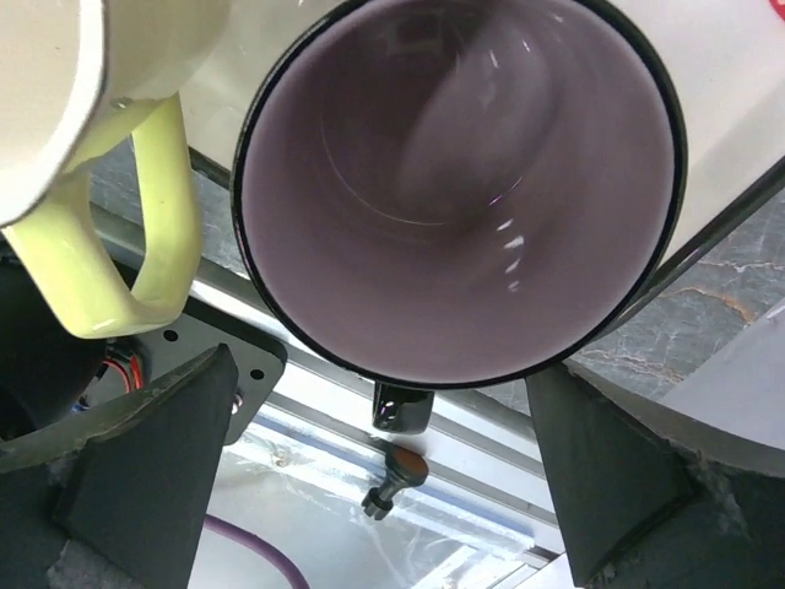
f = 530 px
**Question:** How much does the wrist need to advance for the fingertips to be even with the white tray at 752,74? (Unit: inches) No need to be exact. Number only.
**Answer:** 3

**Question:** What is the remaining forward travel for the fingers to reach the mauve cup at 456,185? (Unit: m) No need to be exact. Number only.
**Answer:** 0.06

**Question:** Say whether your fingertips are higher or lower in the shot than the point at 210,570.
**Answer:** Higher.

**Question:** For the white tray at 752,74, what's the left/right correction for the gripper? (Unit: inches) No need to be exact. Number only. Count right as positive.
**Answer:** +5

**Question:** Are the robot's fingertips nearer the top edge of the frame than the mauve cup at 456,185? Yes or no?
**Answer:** No.

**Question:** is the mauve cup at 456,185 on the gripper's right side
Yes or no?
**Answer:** Yes.

